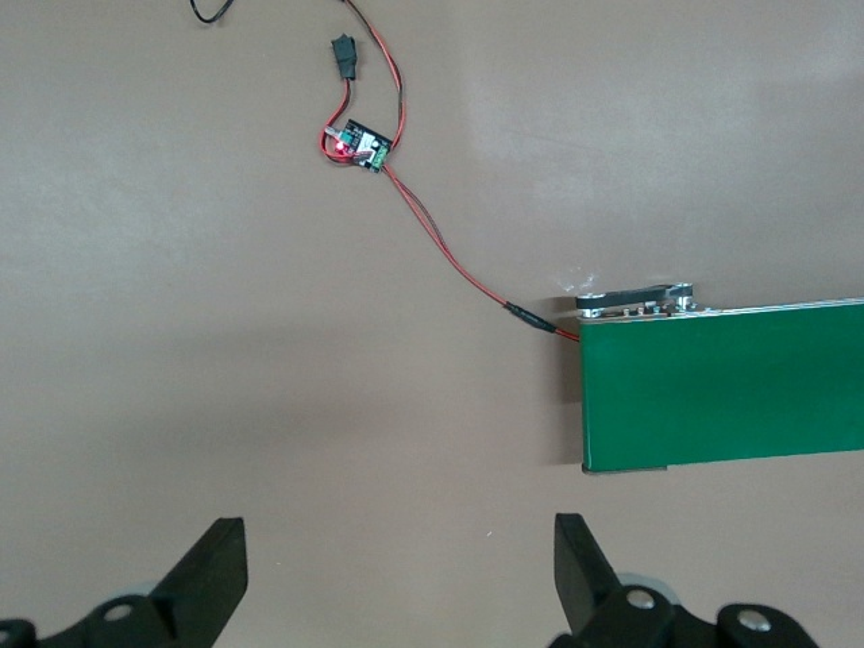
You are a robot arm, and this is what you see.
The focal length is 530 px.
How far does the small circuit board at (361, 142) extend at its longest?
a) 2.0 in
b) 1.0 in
a
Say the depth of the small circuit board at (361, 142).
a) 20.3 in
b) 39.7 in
a
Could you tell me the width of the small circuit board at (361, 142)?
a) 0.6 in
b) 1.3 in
b
